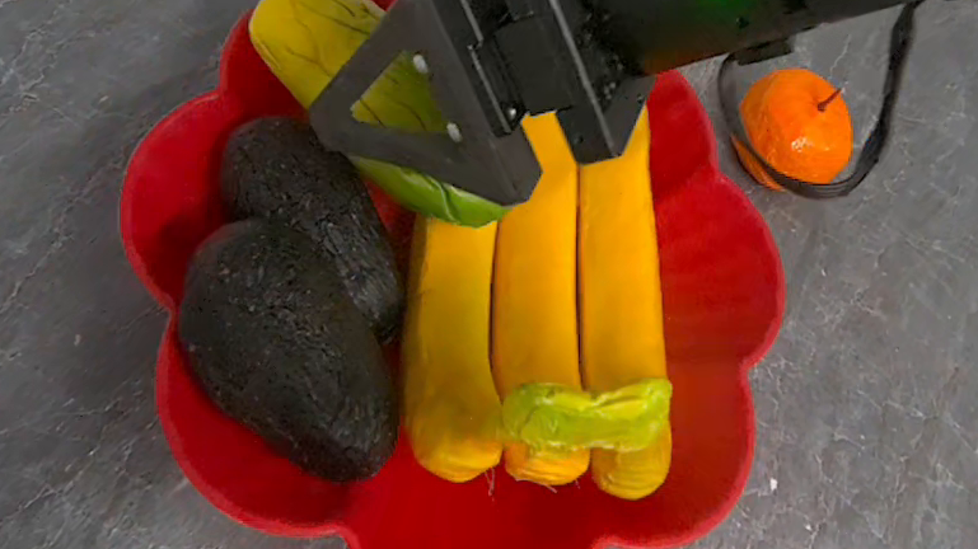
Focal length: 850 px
1. If an ultrasonic sensor beside the lens pinged both, which echo would return last: the orange near column 792, row 115 or the dark bumpy avocado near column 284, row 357?
the orange
2. Starting a slow upward pan at the bottom of the picture, which would a viewer see before the other: the dark bumpy avocado or the yellow-green oblong fruit near column 309, row 24?
the dark bumpy avocado
3. Sweeping across the image from its left edge, which of the dark bumpy avocado or the orange near column 792, row 115 would the gripper draw level with first?
the dark bumpy avocado
4. Would it be a mistake to say the dark bumpy avocado is farther from the camera than the orange near column 792, row 115?
yes
5. In a horizontally mirrored copy of this shot, the yellow-green oblong fruit near column 309, row 24 sits on which side of the orange near column 792, row 115, left or right?
right
